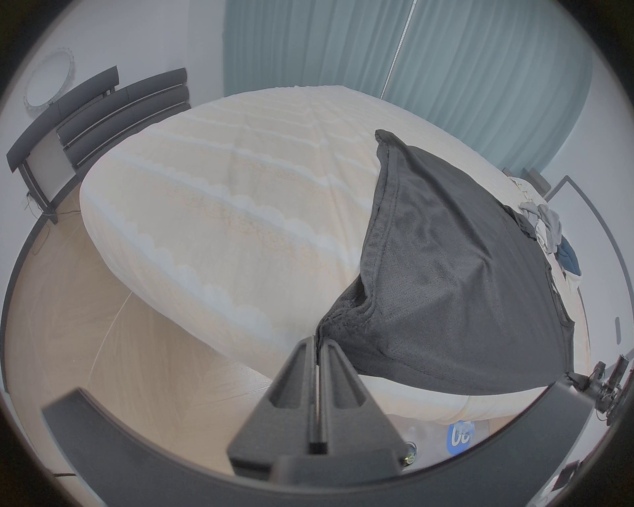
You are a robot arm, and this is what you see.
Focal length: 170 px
Depth comparison of point <246, 158> and point <365, 252>: the farther is point <246, 158>.
The distance from the camera to point <246, 264> is 11.5 cm.
Point <171, 226> has a depth from the camera of 11.6 cm.
The distance between the lens and point <192, 372> is 37.9 cm.
The distance separating point <246, 158> and point <246, 264> is roughly 14.1 cm.
